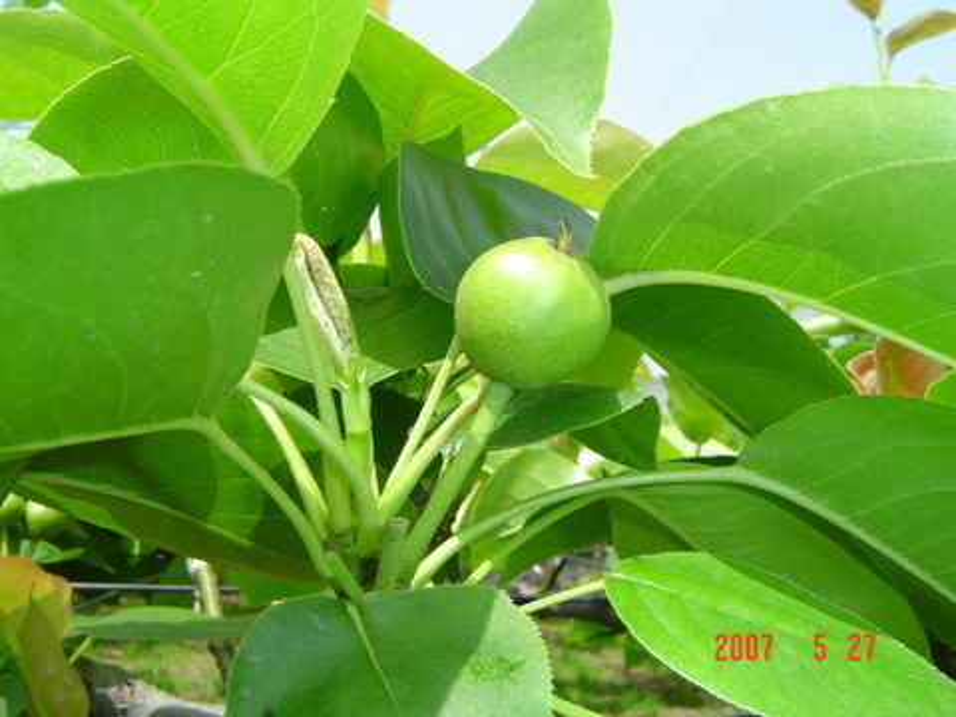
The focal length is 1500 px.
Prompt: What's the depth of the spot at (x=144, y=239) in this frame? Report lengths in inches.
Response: 7.9 in.

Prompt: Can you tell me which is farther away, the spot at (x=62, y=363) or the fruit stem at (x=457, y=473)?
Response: The fruit stem at (x=457, y=473).

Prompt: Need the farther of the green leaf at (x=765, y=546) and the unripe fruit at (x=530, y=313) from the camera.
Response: The green leaf.

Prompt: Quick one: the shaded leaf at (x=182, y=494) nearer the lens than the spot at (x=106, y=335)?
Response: Nope.

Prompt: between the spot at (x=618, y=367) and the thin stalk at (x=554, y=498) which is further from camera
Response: The spot at (x=618, y=367).

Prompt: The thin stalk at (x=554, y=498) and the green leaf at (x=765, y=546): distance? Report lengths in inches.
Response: 2.1 in.

